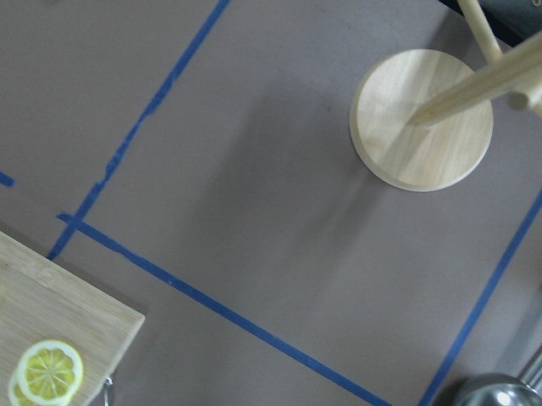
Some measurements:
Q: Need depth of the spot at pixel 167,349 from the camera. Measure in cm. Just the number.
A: 38.9
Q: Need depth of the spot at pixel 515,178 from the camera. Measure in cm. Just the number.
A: 42.0
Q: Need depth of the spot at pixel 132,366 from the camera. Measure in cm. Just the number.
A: 38.6
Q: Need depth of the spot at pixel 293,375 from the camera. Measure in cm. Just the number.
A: 39.5
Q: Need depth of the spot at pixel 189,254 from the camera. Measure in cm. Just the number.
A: 39.5
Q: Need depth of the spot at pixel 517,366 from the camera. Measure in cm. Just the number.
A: 40.8
